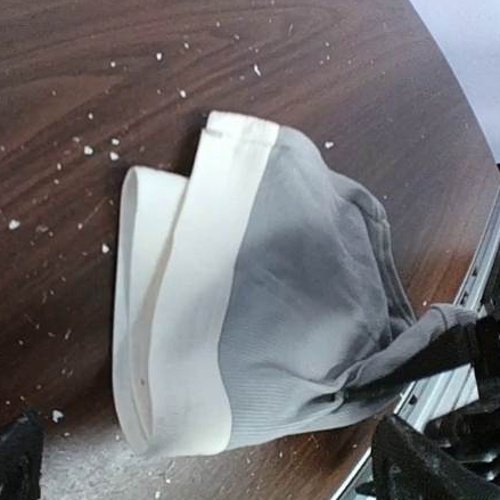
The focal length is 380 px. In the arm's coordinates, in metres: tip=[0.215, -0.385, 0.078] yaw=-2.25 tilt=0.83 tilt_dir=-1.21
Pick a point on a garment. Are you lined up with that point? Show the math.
Garment: at (263, 303)
Where the gripper would land if it went straight down: (139, 406)
Gap right in the picture ≈ 0.062 m
Gap up in the picture ≈ 0.045 m
Picture right, in the arm's axes = (cos(yaw), sin(yaw)) = (cos(-2.25), sin(-2.25)) = (-0.628, -0.778)
Picture up, in the arm's axes = (-sin(yaw), cos(yaw)) = (0.778, -0.628)
Move = gap right * picture right + gap up * picture up = 0.062 * (-0.628, -0.778) + 0.045 * (0.778, -0.628) = (-0.004, -0.076) m
Goal = tip + move = (0.215, -0.385) + (-0.004, -0.076) = (0.211, -0.461) m
Distance to move = sqrt((-0.004)^2 + (-0.076)^2) = 0.076 m
Lined up (within 0.02 m)? 0.076 >= 0.02, so no
